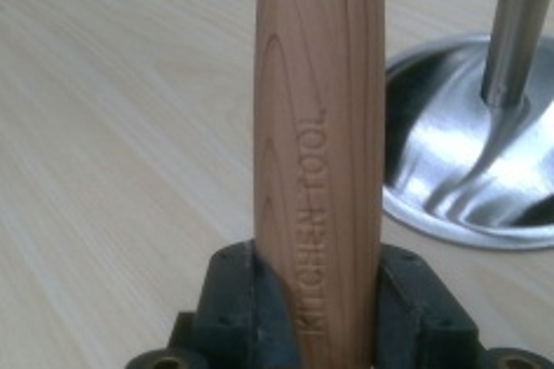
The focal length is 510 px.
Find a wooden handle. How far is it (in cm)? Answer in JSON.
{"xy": [318, 43], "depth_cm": 7.9}
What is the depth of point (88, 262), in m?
0.247
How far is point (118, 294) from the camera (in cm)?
23.3
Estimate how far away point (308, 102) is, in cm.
8.2
